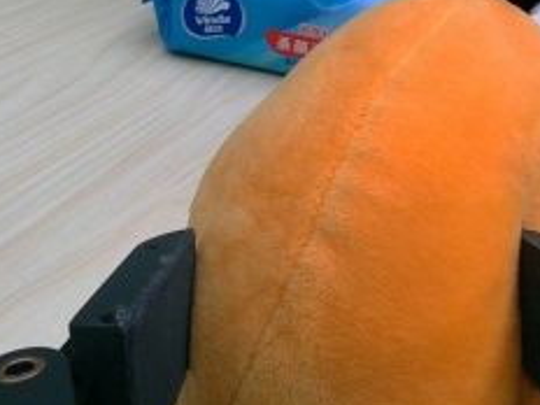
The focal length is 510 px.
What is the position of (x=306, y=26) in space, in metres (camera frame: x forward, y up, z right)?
(0.283, 0.096, 0.021)

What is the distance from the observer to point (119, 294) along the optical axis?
71mm

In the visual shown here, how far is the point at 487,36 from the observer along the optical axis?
9.0 centimetres

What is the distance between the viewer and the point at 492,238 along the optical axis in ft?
0.257

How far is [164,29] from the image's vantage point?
1.011ft

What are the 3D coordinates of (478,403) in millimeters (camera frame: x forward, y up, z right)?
(74, -31, 32)

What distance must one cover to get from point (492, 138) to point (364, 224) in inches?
1.09

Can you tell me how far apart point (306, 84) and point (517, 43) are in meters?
0.040

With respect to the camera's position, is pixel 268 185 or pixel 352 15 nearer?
pixel 268 185

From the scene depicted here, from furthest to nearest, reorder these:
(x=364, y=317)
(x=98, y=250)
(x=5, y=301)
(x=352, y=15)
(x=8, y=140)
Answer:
1. (x=352, y=15)
2. (x=8, y=140)
3. (x=98, y=250)
4. (x=5, y=301)
5. (x=364, y=317)

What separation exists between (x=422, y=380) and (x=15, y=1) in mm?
373

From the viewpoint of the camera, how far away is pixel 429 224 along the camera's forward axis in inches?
2.97

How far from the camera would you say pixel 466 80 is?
0.279 feet

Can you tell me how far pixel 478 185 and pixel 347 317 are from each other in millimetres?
30

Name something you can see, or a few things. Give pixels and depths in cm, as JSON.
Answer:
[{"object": "orange plush toy", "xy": [408, 254], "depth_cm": 7.4}]

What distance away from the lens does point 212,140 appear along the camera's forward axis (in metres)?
0.260

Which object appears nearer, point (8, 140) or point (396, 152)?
point (396, 152)

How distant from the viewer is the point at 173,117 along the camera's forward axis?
0.893 feet
